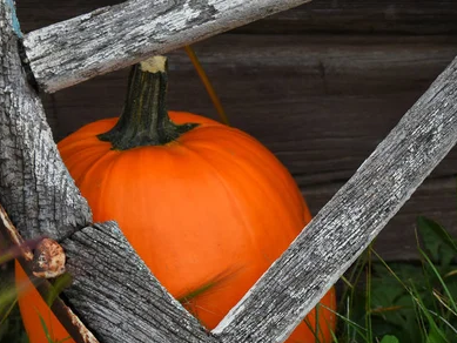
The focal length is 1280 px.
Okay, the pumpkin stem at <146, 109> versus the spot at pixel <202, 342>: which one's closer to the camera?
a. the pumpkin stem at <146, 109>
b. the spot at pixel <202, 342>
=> b. the spot at pixel <202, 342>
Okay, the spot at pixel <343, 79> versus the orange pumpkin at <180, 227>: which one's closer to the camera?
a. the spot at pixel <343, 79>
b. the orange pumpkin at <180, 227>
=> b. the orange pumpkin at <180, 227>
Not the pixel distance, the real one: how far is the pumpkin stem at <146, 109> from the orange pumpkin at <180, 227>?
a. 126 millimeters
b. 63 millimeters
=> a. 126 millimeters
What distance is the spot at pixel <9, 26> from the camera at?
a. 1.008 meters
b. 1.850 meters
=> a. 1.008 meters
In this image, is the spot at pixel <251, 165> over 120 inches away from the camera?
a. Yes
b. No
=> b. No
